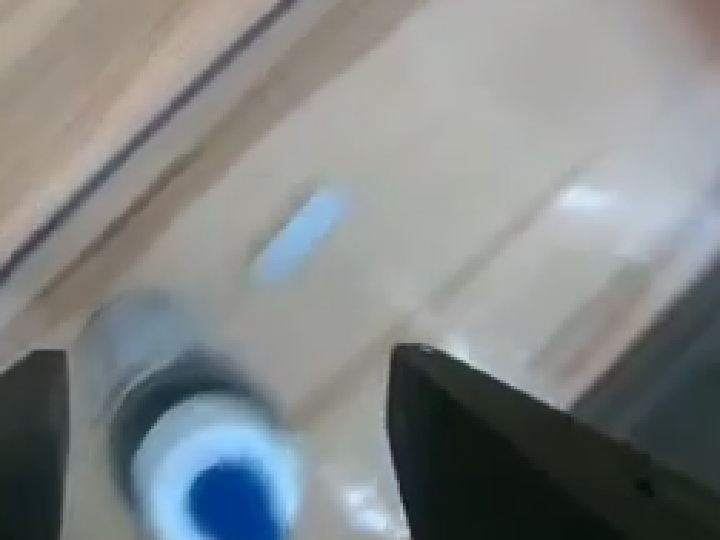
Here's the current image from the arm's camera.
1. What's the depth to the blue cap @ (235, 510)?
About 16.6 cm from the camera.
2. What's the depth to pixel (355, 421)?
About 28.9 cm from the camera.
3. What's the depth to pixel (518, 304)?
About 30.1 cm from the camera.
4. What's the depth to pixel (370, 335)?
About 28.4 cm from the camera.
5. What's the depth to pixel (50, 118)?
About 23.6 cm from the camera.
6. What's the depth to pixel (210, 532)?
About 16.6 cm from the camera.
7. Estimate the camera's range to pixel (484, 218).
It's 29.1 cm away.
